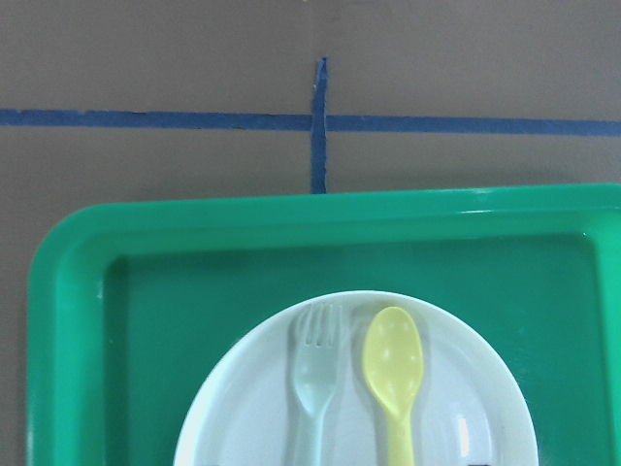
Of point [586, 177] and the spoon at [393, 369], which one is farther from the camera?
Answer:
Point [586, 177].
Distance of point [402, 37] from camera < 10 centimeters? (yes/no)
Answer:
No
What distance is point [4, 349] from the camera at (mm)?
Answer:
Close to 249 millimeters.
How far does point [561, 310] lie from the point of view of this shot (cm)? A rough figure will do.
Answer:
About 26 centimeters from the camera.
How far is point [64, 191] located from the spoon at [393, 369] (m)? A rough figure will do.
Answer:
Roughly 0.21 meters in a straight line.
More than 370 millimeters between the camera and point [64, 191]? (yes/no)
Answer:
No
